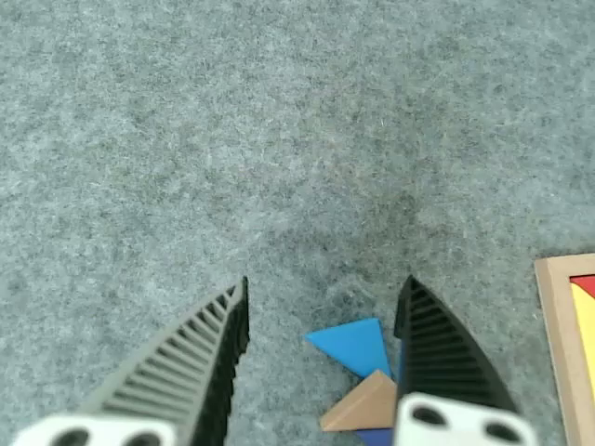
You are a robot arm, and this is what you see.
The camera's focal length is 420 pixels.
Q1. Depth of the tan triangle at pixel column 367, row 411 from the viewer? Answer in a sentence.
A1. The z-distance from the camera to the tan triangle at pixel column 367, row 411 is 17.4 centimeters.

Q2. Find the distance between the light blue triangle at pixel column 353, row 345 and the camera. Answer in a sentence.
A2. Measured from the camera, the light blue triangle at pixel column 353, row 345 is 18.1 centimeters away.

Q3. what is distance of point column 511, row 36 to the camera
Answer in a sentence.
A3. Point column 511, row 36 has a depth from the camera of 22.1 centimeters.

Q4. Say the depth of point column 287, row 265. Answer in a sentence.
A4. From where the picture was taken, point column 287, row 265 is about 19.1 centimeters away.

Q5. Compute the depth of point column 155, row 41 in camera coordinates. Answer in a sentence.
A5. Point column 155, row 41 appears at a camera distance of 20.8 centimeters.

